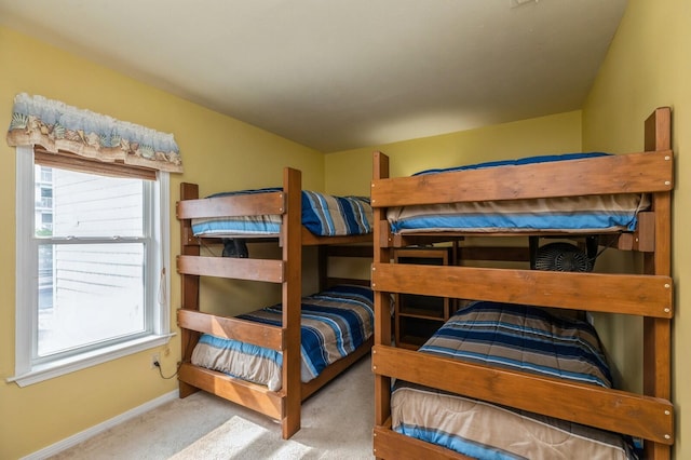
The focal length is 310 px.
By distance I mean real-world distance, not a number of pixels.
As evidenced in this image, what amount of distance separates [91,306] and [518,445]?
2.60 meters

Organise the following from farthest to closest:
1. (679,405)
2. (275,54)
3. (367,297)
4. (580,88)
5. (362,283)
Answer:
1. (362,283)
2. (367,297)
3. (580,88)
4. (275,54)
5. (679,405)

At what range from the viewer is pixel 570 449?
1.20 meters

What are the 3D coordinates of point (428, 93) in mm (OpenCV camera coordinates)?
(673, -1113, 2537)

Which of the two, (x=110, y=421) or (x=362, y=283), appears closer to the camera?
(x=110, y=421)

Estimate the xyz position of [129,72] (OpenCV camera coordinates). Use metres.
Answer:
(-1.51, -1.09, 2.17)

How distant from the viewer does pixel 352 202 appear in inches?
107

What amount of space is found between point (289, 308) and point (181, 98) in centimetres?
194

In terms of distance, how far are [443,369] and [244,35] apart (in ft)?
6.70

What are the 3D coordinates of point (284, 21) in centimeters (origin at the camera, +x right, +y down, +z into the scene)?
(-33, -112, 167)

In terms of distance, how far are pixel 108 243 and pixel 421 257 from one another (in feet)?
9.00

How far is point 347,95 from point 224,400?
103 inches

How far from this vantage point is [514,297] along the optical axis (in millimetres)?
1235

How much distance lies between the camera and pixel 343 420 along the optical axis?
2.13 m

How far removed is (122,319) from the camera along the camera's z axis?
7.49ft

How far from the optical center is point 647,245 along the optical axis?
3.63 ft

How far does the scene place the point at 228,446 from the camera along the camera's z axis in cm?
186

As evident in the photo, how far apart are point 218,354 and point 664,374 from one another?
2.43 metres

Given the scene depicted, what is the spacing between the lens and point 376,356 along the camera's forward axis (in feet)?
5.18

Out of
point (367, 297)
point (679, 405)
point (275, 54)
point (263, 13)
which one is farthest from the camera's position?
point (367, 297)

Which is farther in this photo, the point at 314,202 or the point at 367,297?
the point at 367,297

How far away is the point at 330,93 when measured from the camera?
2.54 metres

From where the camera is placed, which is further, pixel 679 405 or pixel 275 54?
pixel 275 54
